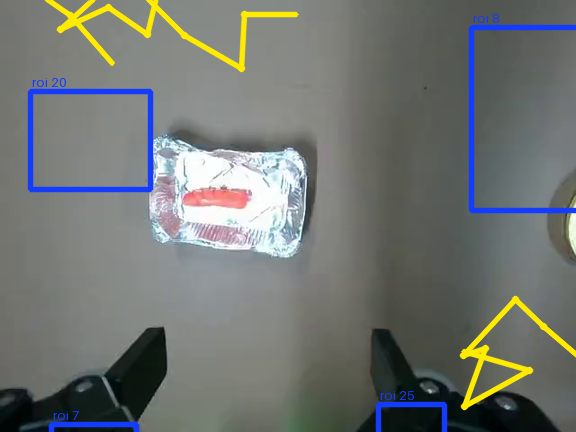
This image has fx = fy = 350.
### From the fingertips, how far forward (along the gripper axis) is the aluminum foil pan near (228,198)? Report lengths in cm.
Approx. 37.4 centimeters.

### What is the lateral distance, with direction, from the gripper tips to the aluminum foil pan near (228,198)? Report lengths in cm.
Probably 8.9 centimeters left.

